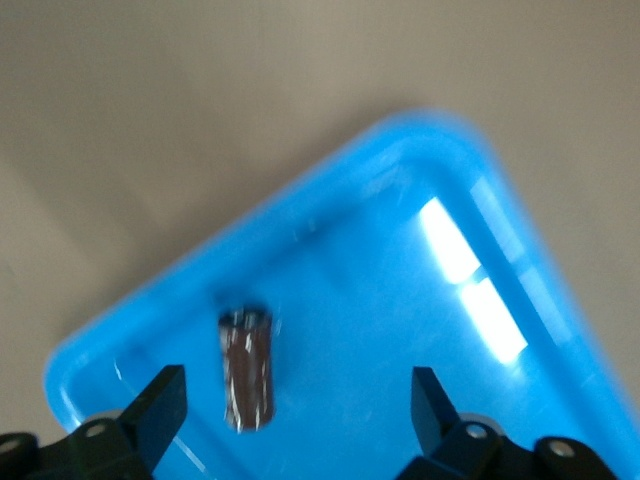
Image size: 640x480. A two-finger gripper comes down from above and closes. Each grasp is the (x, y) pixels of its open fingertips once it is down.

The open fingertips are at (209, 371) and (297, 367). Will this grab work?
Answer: Yes

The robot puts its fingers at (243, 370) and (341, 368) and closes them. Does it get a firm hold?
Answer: No

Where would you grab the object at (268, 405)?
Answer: [[211, 364], [293, 363]]

